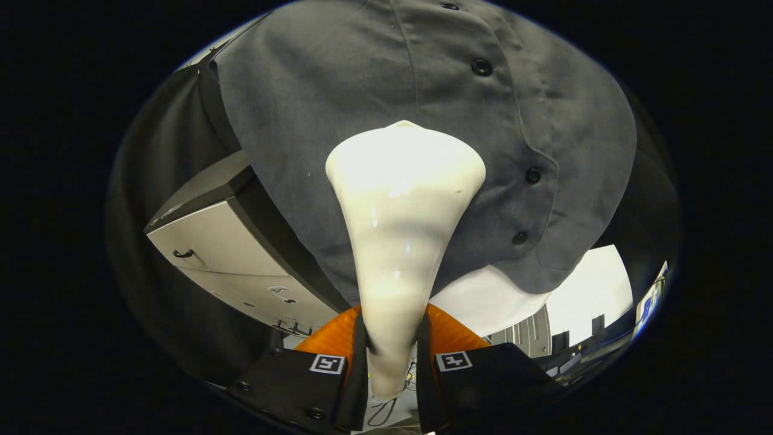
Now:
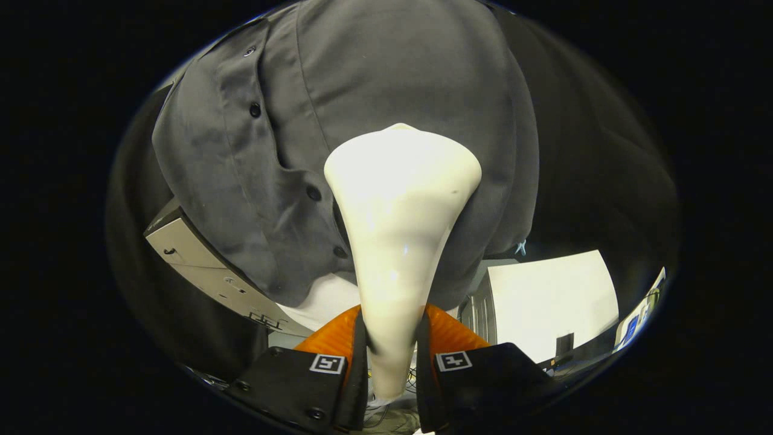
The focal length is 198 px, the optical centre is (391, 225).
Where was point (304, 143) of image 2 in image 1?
[541, 128]
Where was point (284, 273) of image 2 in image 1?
hidden
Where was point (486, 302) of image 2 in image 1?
hidden
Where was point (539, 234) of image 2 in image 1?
hidden
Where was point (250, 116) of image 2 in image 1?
[477, 70]
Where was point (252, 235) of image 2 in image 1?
hidden
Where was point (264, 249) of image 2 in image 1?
hidden
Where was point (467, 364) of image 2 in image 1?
on the gripper
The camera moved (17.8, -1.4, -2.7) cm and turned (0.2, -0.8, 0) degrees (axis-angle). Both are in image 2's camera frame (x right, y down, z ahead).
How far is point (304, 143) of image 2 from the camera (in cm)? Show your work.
Match in image 1: (541, 128)
Lens distortion: too large to triangulate
Depth ~ 12.4 cm
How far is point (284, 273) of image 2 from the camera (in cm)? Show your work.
Match in image 1: hidden, so can't triangulate
Depth ~ 22.8 cm
